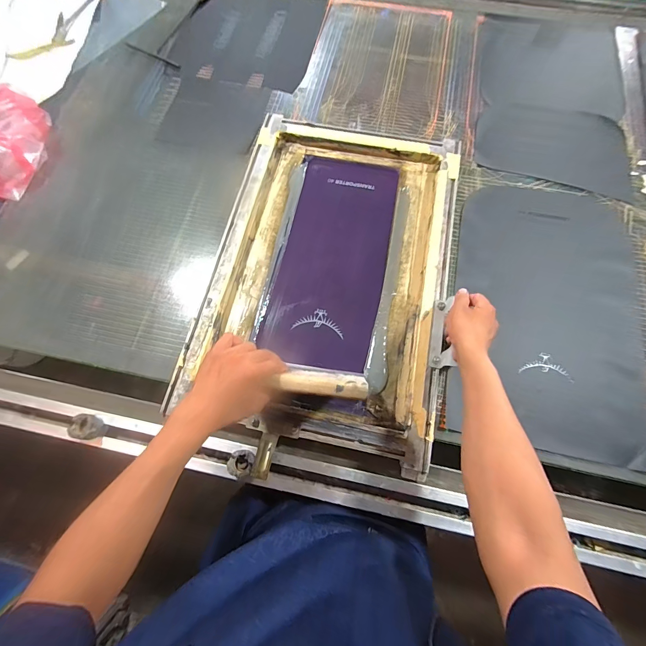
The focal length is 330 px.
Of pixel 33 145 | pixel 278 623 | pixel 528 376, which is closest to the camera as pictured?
pixel 278 623

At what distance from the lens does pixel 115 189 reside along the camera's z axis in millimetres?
698

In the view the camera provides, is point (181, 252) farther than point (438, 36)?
No

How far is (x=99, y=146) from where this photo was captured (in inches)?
29.16

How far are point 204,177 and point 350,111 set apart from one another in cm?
36.9

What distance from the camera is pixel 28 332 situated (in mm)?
596

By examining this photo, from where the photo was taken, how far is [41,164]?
0.718 metres

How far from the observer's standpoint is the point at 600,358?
21.39 inches

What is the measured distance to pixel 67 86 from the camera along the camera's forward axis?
816 mm

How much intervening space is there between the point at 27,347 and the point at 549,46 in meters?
1.340

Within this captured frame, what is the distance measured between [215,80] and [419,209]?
60.1cm

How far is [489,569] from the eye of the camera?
0.296 metres

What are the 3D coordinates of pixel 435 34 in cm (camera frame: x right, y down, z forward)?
(28.6, -73.6, 84.0)

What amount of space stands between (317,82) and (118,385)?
1269 mm

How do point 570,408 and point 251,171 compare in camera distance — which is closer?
point 570,408

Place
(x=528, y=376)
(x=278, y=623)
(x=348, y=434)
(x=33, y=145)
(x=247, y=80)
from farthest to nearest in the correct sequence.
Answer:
(x=247, y=80) → (x=33, y=145) → (x=528, y=376) → (x=348, y=434) → (x=278, y=623)

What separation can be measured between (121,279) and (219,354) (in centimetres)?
36.8

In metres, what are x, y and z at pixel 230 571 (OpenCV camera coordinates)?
(-0.090, 0.241, 0.320)

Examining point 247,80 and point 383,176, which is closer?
point 383,176

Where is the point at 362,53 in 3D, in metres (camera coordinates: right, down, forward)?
(0.099, -0.683, 0.833)

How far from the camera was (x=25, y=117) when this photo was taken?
2.238 feet

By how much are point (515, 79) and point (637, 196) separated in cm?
41.1

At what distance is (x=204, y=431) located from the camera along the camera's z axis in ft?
1.225
